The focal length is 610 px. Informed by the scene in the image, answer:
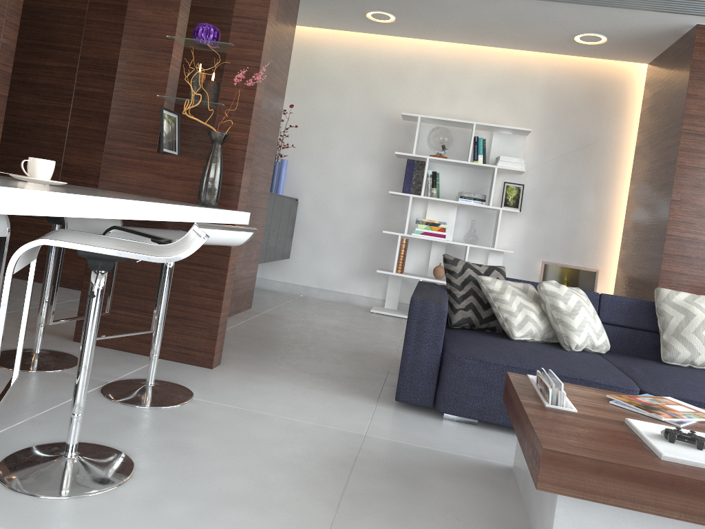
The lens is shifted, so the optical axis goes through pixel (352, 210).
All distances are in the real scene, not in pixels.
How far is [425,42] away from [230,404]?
4.26 meters

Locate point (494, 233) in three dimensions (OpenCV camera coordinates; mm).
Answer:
(1281, 213, 5481)

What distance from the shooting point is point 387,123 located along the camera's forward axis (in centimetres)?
579

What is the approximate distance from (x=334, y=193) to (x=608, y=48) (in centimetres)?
271

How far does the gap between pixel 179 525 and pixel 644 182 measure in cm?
456

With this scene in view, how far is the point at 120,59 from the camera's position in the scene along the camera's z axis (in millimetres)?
3008

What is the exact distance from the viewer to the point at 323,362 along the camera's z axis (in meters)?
3.35

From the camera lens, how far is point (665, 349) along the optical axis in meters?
3.11

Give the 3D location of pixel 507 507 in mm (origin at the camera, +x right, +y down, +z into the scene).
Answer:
(478, 918, 1880)

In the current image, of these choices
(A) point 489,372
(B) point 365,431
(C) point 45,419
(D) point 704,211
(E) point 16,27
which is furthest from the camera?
(D) point 704,211

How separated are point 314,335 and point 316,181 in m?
2.12

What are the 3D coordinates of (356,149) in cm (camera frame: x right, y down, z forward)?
(4, -58, 583)

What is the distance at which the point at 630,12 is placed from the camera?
14.1 ft

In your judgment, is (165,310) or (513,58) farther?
(513,58)

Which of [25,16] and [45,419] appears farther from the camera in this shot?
[25,16]

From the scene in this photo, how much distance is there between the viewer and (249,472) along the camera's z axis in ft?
6.04

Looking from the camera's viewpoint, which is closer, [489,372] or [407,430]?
[407,430]

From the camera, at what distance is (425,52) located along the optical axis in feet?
18.9

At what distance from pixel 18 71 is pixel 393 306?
363 centimetres

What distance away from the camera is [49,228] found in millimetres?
4389

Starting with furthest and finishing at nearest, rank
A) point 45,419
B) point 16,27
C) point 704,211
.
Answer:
point 704,211, point 16,27, point 45,419

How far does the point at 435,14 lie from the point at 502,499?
12.9 feet

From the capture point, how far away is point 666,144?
15.0 feet
